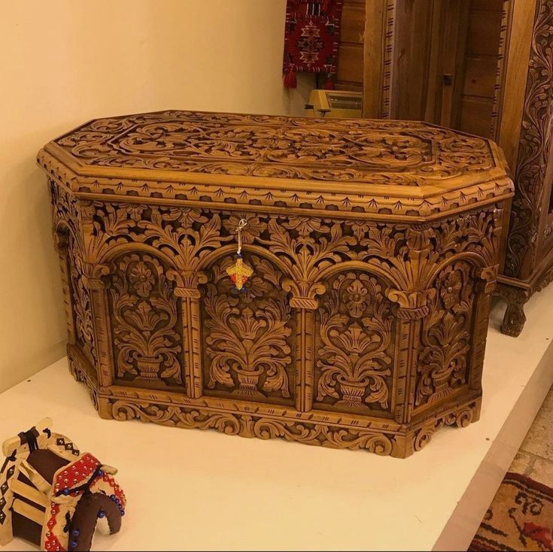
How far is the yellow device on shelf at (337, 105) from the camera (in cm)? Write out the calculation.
Edges: (305, 104), (362, 108)
Actual span ≈ 16.0 cm
Span in pixels = √((362 - 305)² + (108 - 104)²) = 57 px
Focal length ≈ 740 px
Depth = focal length × actual span / span in pixels = 740 × 16.0 / 57 = 207.7 cm
